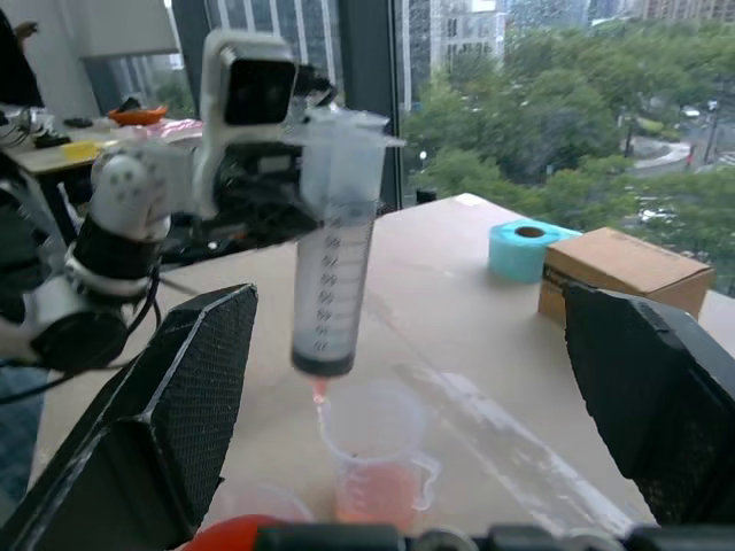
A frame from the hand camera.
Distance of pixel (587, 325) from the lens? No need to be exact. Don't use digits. Nine centimetres.
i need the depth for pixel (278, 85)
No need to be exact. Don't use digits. Twenty-five centimetres.
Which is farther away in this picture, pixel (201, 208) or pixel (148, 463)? Pixel (201, 208).
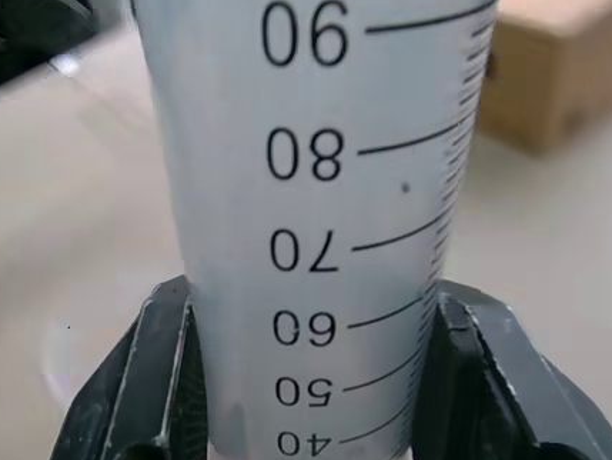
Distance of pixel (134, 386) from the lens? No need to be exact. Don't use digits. Six centimetres.
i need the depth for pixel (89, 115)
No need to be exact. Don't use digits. Fifty-seven centimetres.
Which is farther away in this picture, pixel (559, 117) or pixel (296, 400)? Pixel (559, 117).
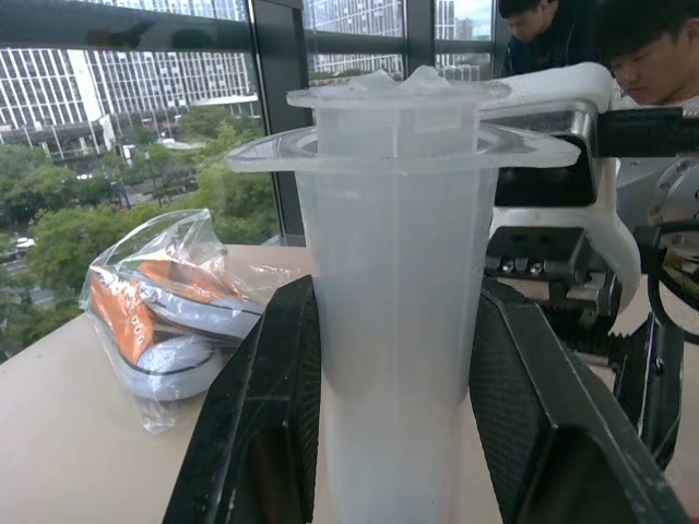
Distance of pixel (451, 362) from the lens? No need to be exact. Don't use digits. Eight centimetres.
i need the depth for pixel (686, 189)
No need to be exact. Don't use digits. Nineteen centimetres.
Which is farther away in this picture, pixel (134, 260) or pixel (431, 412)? Pixel (134, 260).
